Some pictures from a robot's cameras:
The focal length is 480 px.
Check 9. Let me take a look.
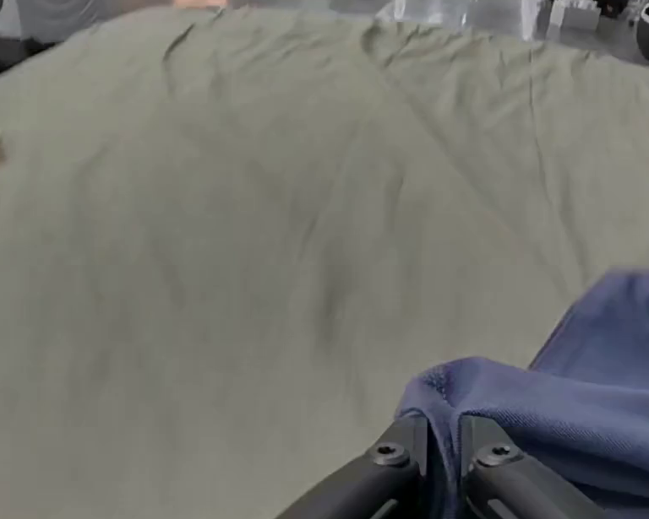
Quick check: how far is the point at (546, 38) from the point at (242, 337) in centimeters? approximately 302 cm
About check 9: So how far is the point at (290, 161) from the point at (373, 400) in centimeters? approximately 26 cm
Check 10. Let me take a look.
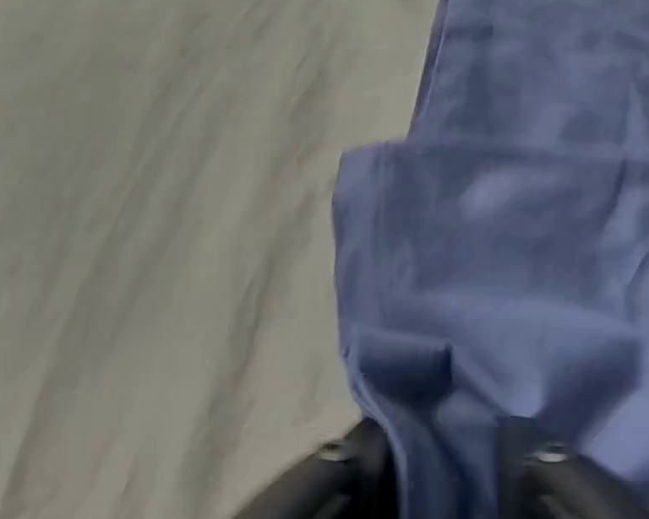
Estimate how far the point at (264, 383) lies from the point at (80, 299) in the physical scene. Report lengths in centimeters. approximately 8 cm
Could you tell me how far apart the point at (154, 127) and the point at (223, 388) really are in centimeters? approximately 12 cm
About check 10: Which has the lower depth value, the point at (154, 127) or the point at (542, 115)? the point at (542, 115)
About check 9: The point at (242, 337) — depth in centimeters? approximately 30 cm
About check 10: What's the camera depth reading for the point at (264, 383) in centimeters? approximately 15 cm
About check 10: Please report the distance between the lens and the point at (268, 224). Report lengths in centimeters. approximately 17 cm
